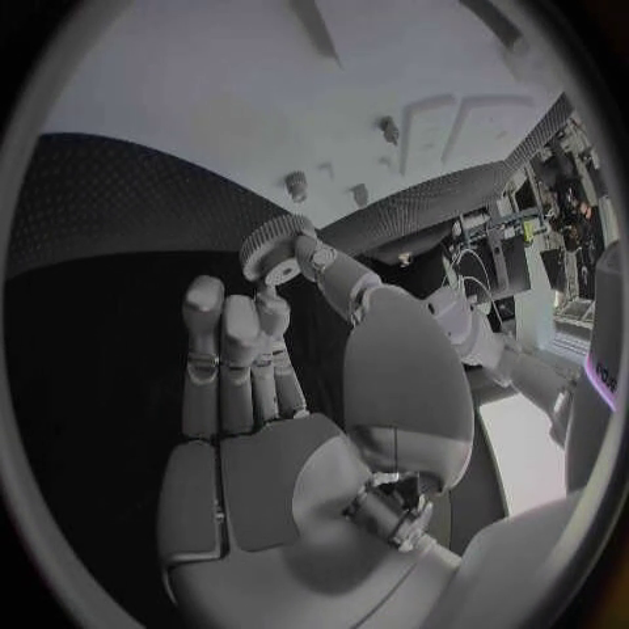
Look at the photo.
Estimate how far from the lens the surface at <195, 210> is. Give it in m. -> Approximately 0.151 m.
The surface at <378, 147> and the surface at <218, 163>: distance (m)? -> They're about 0.152 m apart.
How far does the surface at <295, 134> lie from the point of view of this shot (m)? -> Its depth is about 0.112 m.
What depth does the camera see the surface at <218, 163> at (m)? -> The camera is 0.111 m from the surface at <218, 163>.
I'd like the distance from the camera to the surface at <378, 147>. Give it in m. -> Maybe 0.143 m.
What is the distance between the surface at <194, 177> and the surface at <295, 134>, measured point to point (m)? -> Estimated: 0.088 m.
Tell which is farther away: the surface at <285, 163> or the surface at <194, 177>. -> The surface at <285, 163> lies farther out.
